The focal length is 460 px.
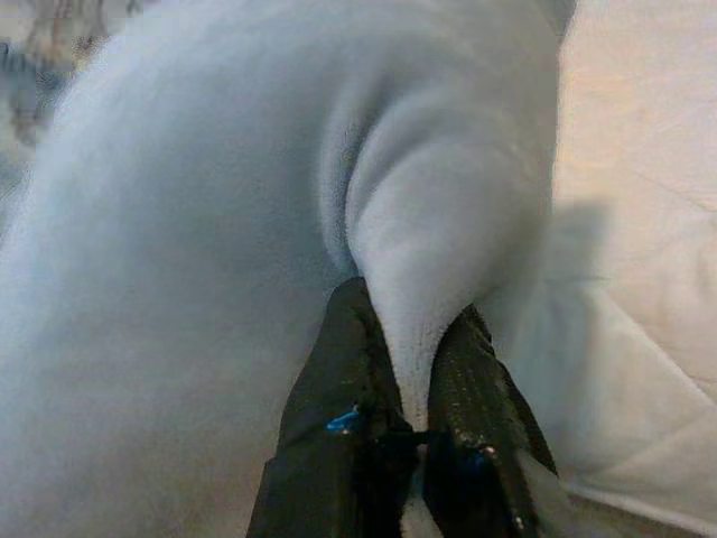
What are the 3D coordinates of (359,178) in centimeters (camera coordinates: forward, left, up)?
(9.0, 0.0, 1.7)

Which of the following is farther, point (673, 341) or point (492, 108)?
point (673, 341)

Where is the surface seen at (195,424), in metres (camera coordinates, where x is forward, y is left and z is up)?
(0.089, 0.032, -0.031)

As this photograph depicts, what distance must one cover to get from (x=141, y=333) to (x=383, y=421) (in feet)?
0.208

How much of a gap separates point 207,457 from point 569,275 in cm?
29.7

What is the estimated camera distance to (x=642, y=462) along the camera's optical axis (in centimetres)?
25.6

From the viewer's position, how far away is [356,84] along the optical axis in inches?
3.84

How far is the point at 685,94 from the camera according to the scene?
1.290 ft

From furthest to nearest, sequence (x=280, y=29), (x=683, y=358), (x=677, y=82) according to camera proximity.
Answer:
(x=677, y=82) > (x=683, y=358) > (x=280, y=29)

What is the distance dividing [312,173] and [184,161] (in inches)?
1.21

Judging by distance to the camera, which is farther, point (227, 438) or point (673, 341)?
point (673, 341)

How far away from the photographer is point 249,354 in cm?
9.7

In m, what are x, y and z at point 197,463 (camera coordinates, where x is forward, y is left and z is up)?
(0.085, 0.030, -0.038)

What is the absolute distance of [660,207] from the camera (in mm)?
321

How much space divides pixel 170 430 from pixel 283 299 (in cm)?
3.4

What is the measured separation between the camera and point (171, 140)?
10.6 cm

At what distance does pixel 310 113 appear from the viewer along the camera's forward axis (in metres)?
0.099

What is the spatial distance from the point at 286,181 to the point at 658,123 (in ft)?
1.312

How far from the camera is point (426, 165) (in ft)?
0.281

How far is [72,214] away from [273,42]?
6.4 cm

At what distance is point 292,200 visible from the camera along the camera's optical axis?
101 millimetres

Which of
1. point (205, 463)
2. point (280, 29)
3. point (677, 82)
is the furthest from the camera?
point (677, 82)

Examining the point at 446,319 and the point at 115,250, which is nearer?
the point at 446,319
